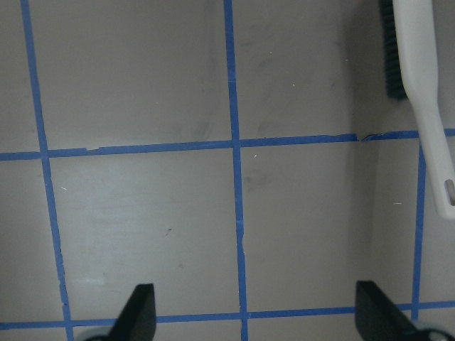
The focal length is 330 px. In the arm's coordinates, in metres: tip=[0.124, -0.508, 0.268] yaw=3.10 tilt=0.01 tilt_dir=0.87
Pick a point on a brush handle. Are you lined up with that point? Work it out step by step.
Brush handle: at (414, 24)
Spot straight below the gripper: (240, 194)
Error right in the image ≈ 0.184 m
Error up in the image ≈ 0.191 m
Image right, in the arm's axes = (cos(yaw), sin(yaw)) = (cos(3.10), sin(3.10)) = (-0.999, 0.042)
Image up, in the arm's axes = (-sin(yaw), cos(yaw)) = (-0.042, -0.999)
Move = error right × image right + error up × image up = 0.184 × (-0.999, 0.042) + 0.191 × (-0.042, -0.999) = (-0.192, -0.183) m
New position = tip + move = (0.124, -0.508) + (-0.192, -0.183) = (-0.068, -0.691) m
Length of the move = √((-0.192)² + (-0.183)²) = 0.265 m
Lined up (within 0.02 m)? 0.265 ≥ 0.02, so no
